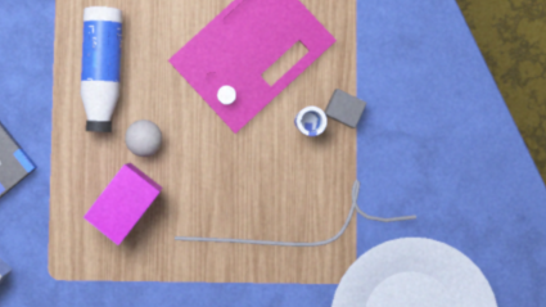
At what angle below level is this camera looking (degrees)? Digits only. 85
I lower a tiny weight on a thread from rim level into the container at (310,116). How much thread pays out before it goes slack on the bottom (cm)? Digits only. 4
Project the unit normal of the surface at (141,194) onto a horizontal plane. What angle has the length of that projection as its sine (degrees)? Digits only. 0
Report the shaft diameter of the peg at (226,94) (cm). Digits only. 2
